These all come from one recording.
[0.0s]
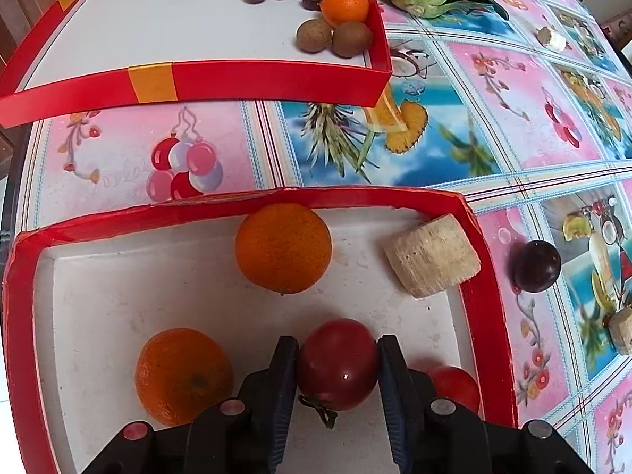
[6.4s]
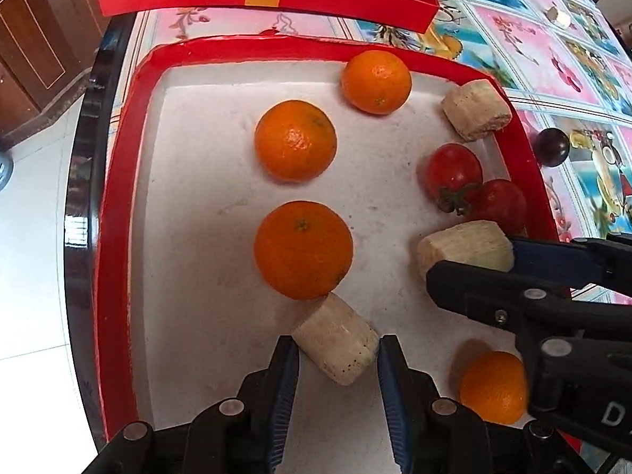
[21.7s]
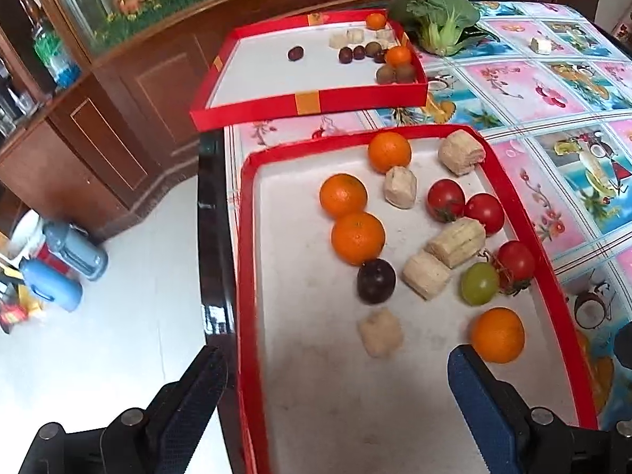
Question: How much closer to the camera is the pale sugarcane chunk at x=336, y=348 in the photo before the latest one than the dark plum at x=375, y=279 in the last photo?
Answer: 9.1 centimetres

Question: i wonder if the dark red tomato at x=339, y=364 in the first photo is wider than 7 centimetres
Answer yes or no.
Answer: no

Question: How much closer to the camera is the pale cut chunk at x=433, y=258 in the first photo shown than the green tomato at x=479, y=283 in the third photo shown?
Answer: 7.6 centimetres

